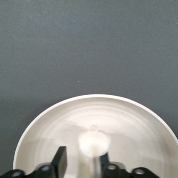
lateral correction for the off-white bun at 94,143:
right
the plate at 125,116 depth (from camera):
0.183 metres
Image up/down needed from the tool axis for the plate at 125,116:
up
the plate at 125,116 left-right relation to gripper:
right
